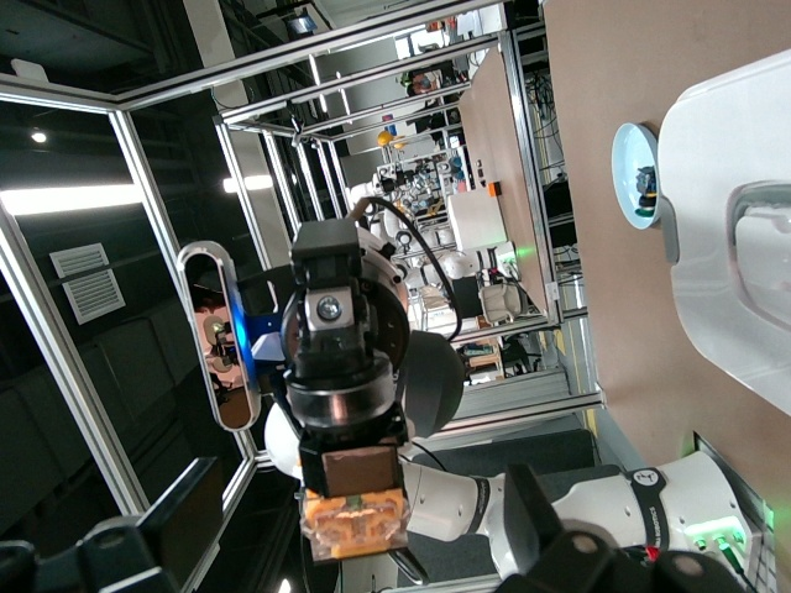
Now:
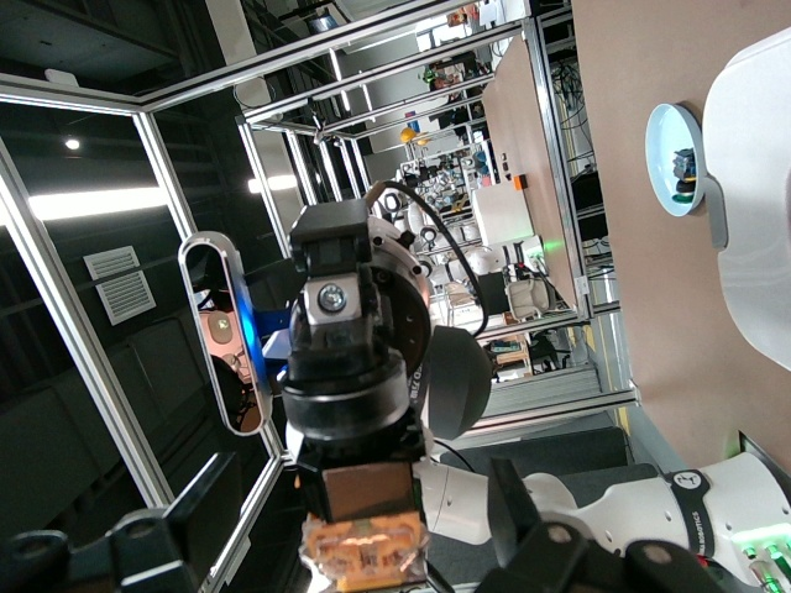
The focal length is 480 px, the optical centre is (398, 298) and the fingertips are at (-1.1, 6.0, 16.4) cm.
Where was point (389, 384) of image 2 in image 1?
[379, 382]
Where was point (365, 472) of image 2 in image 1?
[358, 455]
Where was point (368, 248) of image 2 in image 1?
[360, 265]
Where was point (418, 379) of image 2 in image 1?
[395, 381]
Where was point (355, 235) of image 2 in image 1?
[348, 253]
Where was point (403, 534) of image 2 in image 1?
[388, 508]
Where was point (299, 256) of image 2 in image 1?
[299, 270]
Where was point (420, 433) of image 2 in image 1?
[404, 423]
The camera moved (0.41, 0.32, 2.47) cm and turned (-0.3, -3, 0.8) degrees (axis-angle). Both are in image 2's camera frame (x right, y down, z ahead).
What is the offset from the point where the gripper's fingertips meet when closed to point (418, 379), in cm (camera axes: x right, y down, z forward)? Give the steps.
In image 1: (395, 381)
Lens distortion: small
Without the rotation = (395, 381) rotated by (0.3, 3, -0.8) degrees = (421, 378)
Parallax in x = 421 - 418 = 3 px, too small to triangulate
Depth ≈ 41.3 cm
Right of the camera = (x - centre x) × depth / focal length = (418 - 398) × 41.3 / 480 = 1.7 cm
Down from the camera = (y - centre y) × depth / focal length = (379 - 298) × 41.3 / 480 = 7.0 cm
From the fingertips = (right, down, depth) - fingertips = (1.7, 7.0, 41.3) - (-1.1, 6.0, 16.4) = (2.8, 1.0, 24.9) cm
Is that point where the fingertips would close? no
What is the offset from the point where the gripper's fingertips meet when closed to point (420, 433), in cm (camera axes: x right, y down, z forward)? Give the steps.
In image 1: (404, 423)
Lens distortion: small, but the point shifts too little to triangulate reliably
Depth ≈ 17.4 cm
Right of the camera = (x - centre x) × depth / focal length = (420 - 398) × 17.4 / 480 = 0.8 cm
Down from the camera = (y - centre y) × depth / focal length = (433 - 298) × 17.4 / 480 = 4.9 cm
From the fingertips = (right, down, depth) - fingertips = (0.8, 4.9, 17.4) - (-1.1, 6.0, 16.4) = (1.9, -1.1, 1.0) cm
Is that point where the fingertips would close? maybe
